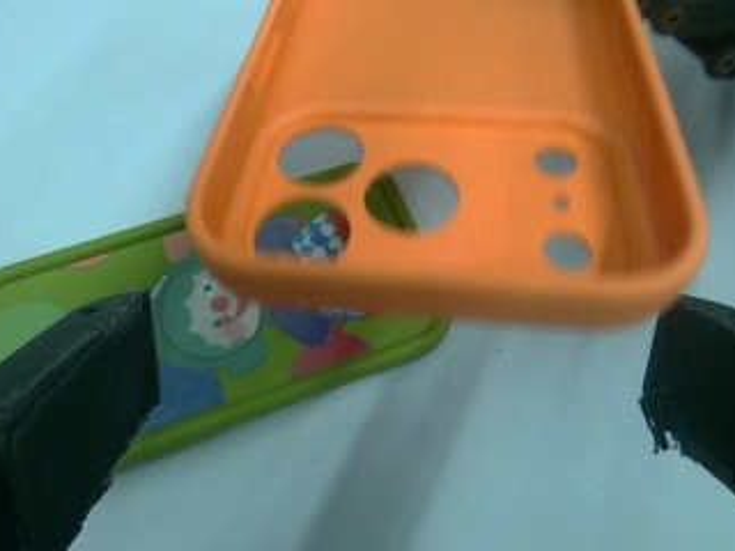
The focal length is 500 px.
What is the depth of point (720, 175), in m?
0.212
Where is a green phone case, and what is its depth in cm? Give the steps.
Location: (253, 357)
Edges: (168, 219), (232, 425)
Size in the image = √((232 - 168)² + (425 - 219)²) = 216 px
Physical size ≈ 7.4 cm
Distance = focal length × physical size / size in the image = 500 × 7.4 / 216 = 17.1 cm
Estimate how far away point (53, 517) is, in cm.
6.2
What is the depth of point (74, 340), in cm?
6.9
